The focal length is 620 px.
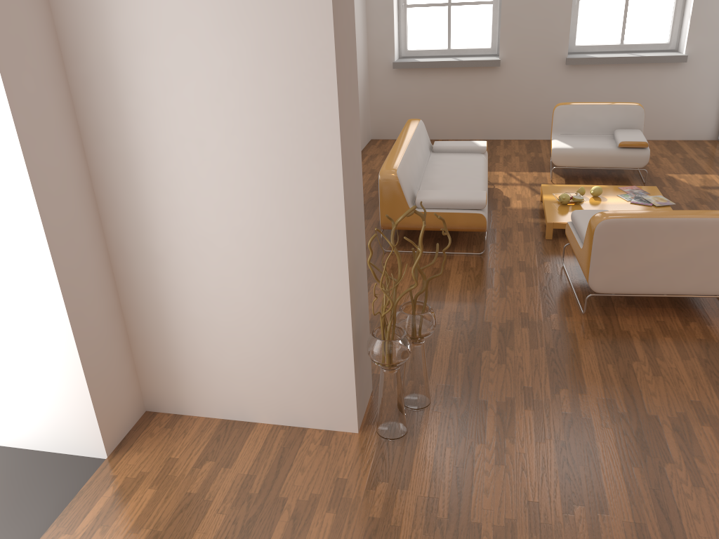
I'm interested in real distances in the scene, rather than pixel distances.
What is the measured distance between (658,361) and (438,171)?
9.09 ft

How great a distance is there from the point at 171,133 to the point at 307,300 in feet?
2.92

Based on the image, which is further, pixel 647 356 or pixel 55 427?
pixel 647 356

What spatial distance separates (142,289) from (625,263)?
269 centimetres

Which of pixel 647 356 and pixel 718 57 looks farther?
pixel 718 57

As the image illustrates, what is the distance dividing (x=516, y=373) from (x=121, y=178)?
7.21ft

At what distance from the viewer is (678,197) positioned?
5.76 meters

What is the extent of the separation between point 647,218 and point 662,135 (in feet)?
15.8

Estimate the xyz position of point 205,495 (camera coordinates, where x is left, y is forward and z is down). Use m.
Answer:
(0.66, 2.65, 0.96)

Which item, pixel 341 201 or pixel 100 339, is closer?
pixel 341 201

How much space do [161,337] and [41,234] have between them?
30.5 inches

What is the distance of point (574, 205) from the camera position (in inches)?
207

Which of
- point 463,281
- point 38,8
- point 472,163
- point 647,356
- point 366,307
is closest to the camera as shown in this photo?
point 38,8

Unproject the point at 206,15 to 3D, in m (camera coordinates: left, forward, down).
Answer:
(0.56, 2.29, -0.93)

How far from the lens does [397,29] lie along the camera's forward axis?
806cm

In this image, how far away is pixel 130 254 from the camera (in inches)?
111

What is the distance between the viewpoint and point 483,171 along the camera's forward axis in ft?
18.4

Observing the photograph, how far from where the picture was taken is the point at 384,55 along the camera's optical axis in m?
7.96

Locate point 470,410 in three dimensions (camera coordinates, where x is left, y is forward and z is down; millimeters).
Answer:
(-551, 3083, 700)

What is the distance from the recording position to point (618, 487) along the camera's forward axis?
8.47 ft

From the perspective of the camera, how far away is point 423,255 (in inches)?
191

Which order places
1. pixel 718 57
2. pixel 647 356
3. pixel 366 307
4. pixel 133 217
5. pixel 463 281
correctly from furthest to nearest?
pixel 718 57 > pixel 463 281 > pixel 647 356 > pixel 366 307 > pixel 133 217

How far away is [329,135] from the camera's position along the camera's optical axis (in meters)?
2.38
